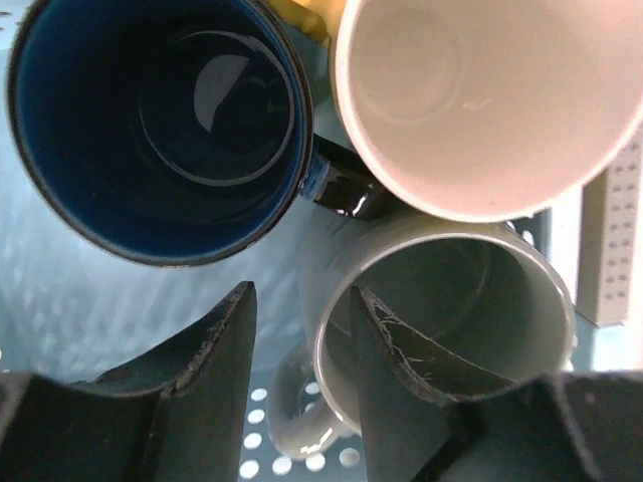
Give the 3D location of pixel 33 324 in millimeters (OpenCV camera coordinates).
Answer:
(-163, 48, 238)

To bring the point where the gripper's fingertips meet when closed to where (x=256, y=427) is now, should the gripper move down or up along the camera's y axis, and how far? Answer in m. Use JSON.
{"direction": "down", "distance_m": 0.072}

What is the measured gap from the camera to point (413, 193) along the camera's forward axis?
4.54 inches

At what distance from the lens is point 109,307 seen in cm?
23.6

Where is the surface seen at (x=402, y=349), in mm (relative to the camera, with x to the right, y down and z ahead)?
(16, 22, 88)

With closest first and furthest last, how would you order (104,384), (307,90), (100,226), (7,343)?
1. (104,384)
2. (307,90)
3. (100,226)
4. (7,343)

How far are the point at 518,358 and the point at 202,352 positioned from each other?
5.45 inches

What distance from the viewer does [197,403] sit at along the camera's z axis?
7.0 cm

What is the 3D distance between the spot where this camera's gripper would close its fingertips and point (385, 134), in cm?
8.2

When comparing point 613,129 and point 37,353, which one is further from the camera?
point 37,353

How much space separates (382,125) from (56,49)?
12.5cm

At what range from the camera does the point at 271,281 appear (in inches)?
9.15

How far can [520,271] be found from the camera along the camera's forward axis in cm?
17.5

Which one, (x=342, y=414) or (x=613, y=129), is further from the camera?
(x=342, y=414)

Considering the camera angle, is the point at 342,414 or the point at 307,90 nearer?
the point at 307,90

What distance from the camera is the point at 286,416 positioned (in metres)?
0.184

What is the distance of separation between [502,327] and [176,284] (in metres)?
0.164

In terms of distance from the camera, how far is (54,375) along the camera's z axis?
0.248 meters

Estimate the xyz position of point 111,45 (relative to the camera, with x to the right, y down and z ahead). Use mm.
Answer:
(-78, -73, 157)

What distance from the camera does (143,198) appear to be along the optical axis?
0.563 ft

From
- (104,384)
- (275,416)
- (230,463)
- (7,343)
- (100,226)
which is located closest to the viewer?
(104,384)

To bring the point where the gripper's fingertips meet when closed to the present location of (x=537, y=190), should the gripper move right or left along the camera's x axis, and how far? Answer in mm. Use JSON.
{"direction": "right", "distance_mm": 65}

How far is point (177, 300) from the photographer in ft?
0.771

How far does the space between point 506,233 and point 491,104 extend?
51 mm

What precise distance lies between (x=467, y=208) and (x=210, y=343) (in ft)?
0.247

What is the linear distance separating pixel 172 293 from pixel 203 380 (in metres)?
0.170

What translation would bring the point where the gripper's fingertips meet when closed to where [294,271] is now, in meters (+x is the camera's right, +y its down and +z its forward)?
(-0.008, -0.003, 0.082)
